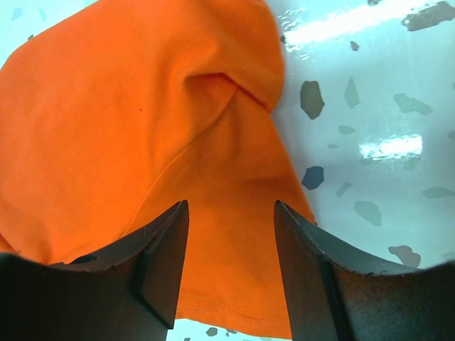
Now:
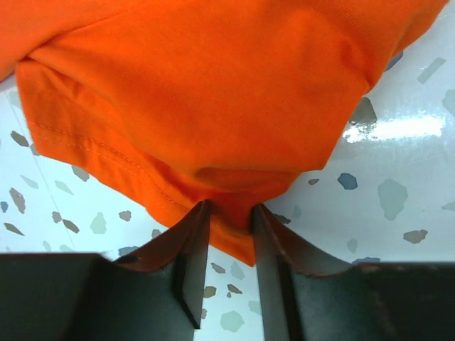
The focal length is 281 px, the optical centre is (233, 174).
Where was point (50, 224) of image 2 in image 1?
hidden
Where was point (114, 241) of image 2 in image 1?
hidden
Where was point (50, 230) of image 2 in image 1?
hidden
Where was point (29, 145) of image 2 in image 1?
hidden
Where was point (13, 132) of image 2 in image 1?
hidden
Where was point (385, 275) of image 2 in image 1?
on the gripper
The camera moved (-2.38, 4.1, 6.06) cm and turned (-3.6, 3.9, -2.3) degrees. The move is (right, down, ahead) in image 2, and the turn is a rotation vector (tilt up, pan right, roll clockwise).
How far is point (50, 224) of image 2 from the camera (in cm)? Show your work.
In image 1: hidden, so can't triangulate
Depth ≈ 20.4 cm
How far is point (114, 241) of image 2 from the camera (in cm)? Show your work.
In image 1: hidden, so can't triangulate
Depth ≈ 19.2 cm
